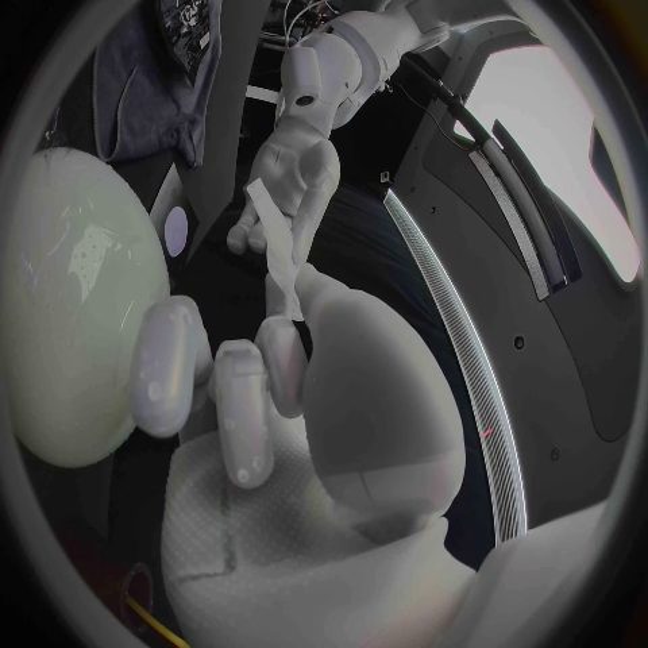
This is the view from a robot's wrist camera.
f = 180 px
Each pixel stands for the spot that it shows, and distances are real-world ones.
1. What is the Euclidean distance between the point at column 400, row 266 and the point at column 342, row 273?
745 mm
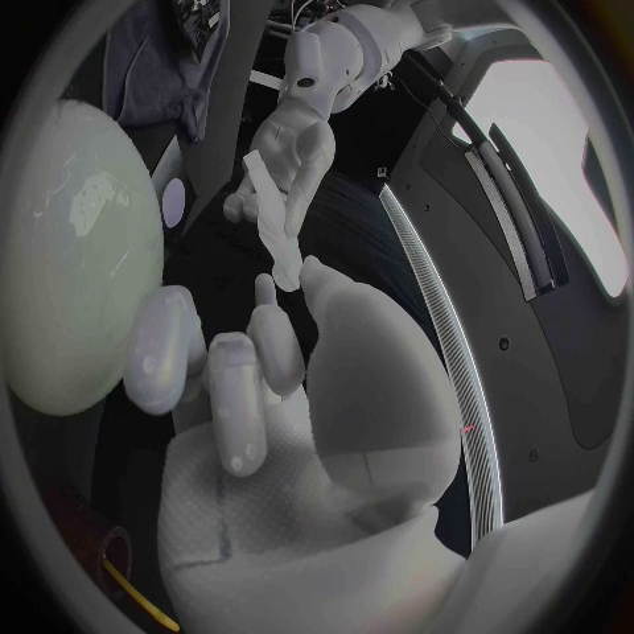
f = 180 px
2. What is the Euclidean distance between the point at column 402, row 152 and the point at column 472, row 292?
1998 mm
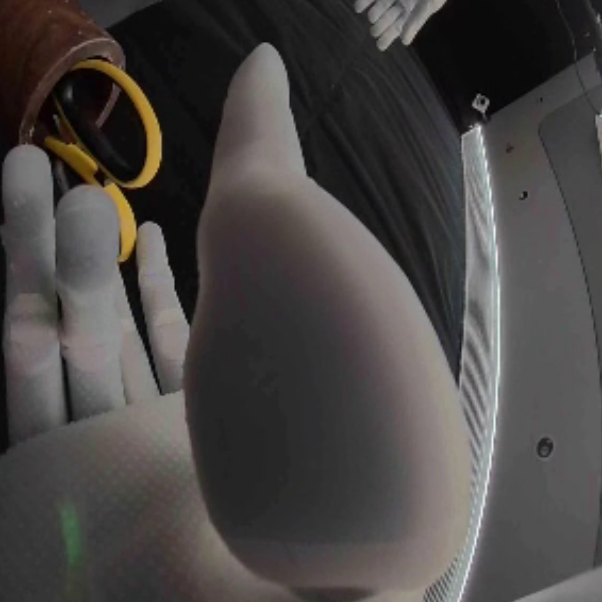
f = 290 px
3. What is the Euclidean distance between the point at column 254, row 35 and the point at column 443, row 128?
1883 mm
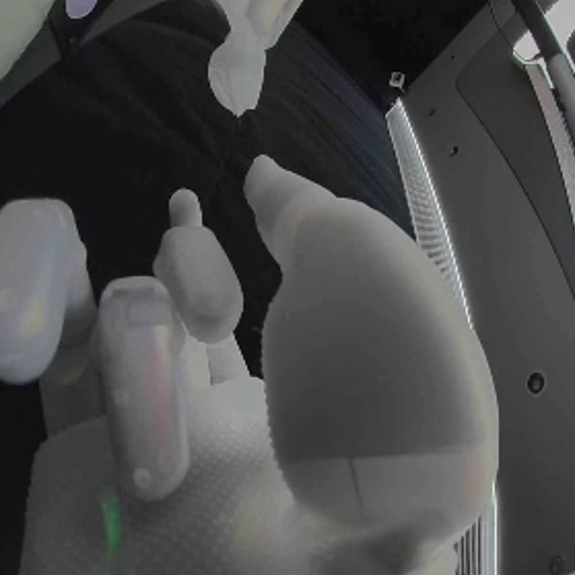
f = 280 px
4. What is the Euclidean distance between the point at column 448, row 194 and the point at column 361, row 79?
1348 mm
